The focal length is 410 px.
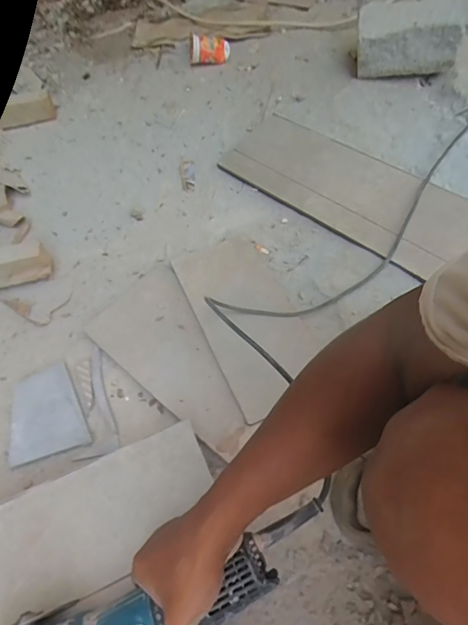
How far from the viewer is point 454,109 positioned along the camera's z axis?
817mm

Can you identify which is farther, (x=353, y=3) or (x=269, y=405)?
(x=353, y=3)

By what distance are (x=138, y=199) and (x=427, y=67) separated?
0.664 metres

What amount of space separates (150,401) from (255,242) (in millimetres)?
329

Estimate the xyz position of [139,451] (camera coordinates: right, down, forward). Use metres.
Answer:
(-0.112, 0.165, 0.485)

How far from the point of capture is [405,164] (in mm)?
743

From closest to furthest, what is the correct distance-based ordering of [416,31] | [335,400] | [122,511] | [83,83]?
[335,400] < [122,511] < [416,31] < [83,83]

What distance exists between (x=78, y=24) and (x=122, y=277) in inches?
38.39

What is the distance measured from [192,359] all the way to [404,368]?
379 mm

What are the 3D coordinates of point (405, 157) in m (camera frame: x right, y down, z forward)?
(0.321, -0.291, 0.759)

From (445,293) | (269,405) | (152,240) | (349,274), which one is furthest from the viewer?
(152,240)

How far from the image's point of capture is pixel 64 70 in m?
1.068

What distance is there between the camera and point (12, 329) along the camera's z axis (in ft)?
2.220

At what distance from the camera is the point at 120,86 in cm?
103.4

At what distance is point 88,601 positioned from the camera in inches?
15.74

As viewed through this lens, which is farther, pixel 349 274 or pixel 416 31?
pixel 416 31

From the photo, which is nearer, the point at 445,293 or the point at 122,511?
the point at 445,293

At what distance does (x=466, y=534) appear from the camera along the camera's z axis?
0.474 feet

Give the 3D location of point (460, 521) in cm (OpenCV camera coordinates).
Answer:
(8.1, 7.5, 14.7)

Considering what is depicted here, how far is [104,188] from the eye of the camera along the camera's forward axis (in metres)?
0.845

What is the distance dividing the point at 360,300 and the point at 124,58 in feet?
3.089

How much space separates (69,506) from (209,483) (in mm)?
160

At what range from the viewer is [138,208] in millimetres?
804
